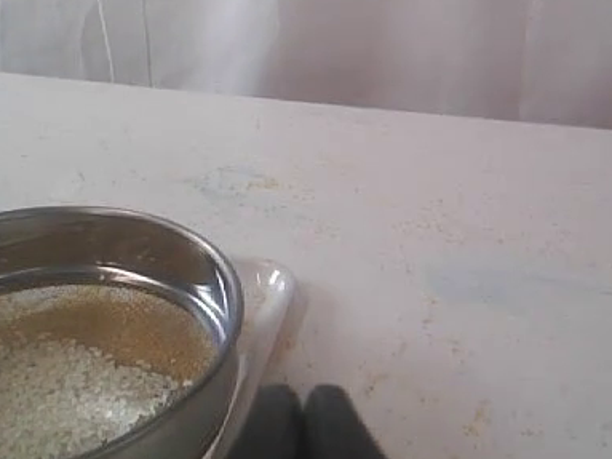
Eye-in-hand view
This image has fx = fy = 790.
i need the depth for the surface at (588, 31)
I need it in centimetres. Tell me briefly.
The surface at (588, 31) sits about 72.2 centimeters away.
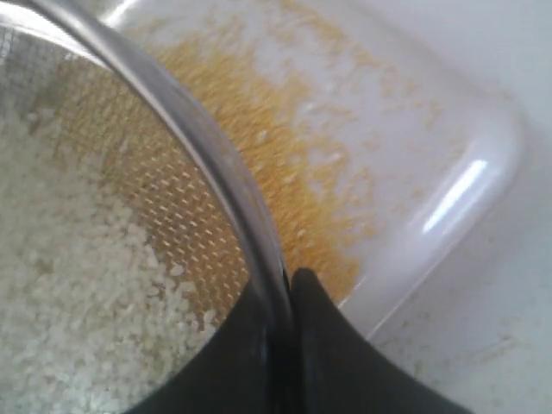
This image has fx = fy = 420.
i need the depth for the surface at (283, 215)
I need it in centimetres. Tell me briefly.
The surface at (283, 215) sits about 17.8 centimeters away.
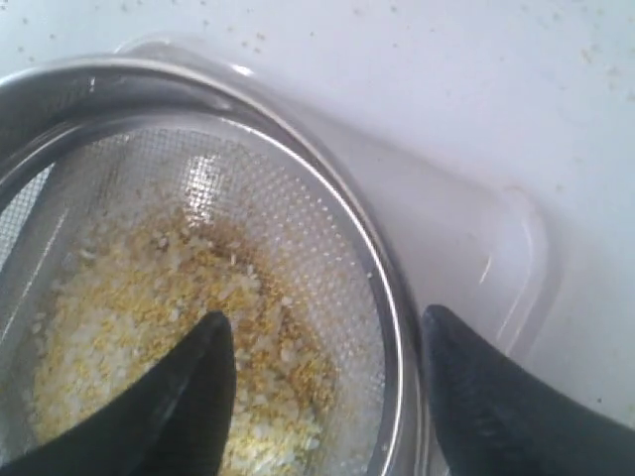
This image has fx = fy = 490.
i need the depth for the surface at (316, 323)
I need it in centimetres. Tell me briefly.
The surface at (316, 323) sits about 17.9 centimeters away.
